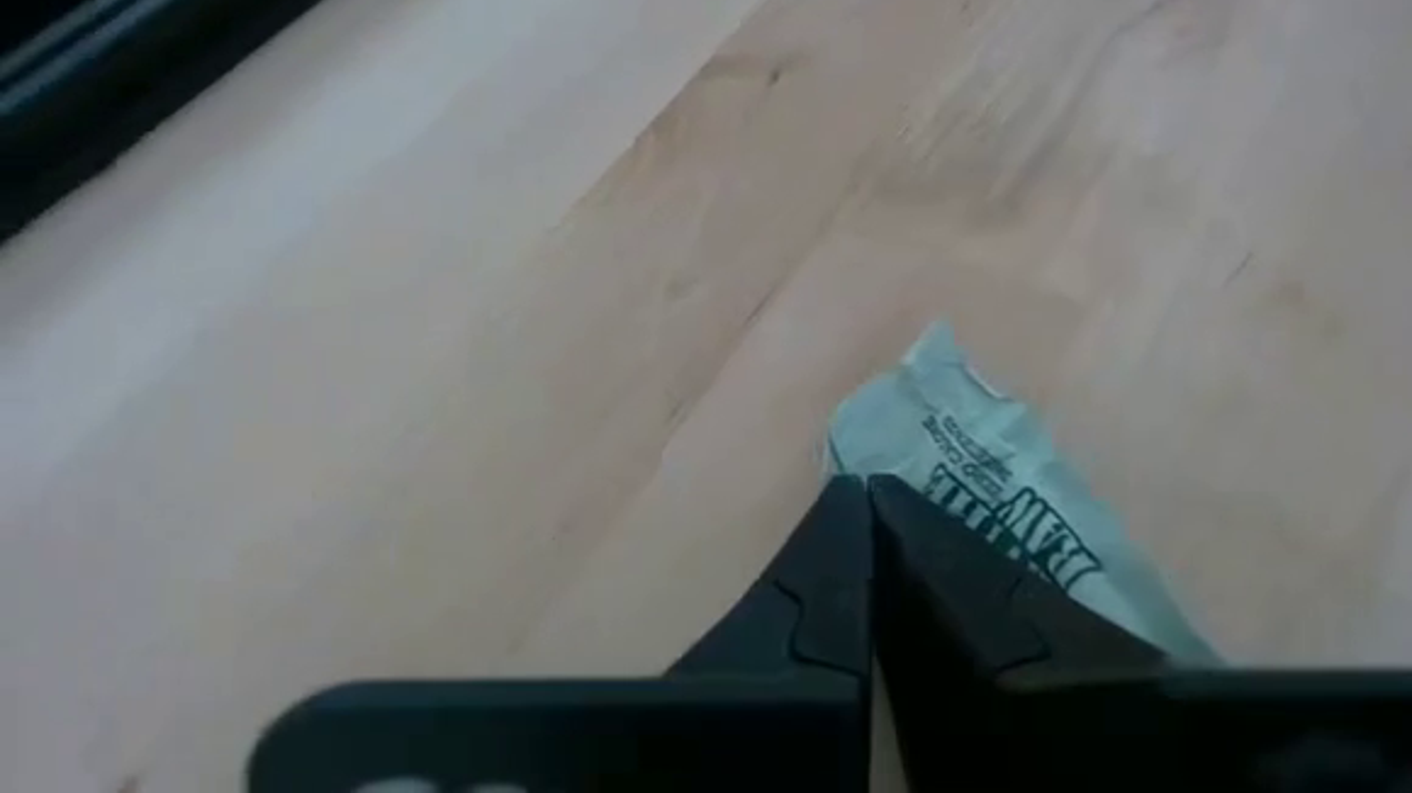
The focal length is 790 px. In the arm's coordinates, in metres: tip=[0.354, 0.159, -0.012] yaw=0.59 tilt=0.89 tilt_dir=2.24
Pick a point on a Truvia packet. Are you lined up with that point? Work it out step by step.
Truvia packet: at (975, 477)
Going straight down, the gripper lands at: (858, 502)
Offset right in the image ≈ 0.016 m
Offset up in the image ≈ 0.000 m
Image right, in the arm's axes = (cos(yaw), sin(yaw)) = (cos(0.59), sin(0.59)) = (0.831, 0.556)
Image up, in the arm's axes = (-sin(yaw), cos(yaw)) = (-0.556, 0.831)
Move = offset right * image right + offset up * image up = 0.016 * (0.831, 0.556) + 0.000 * (-0.556, 0.831) = (0.013, 0.009) m
New position = tip + move = (0.354, 0.159) + (0.013, 0.009) = (0.367, 0.168) m
Distance to move = sqrt(0.013^2 + 0.009^2) = 0.016 m
Lined up (within 0.02 m)? 0.016 < 0.02, so yes
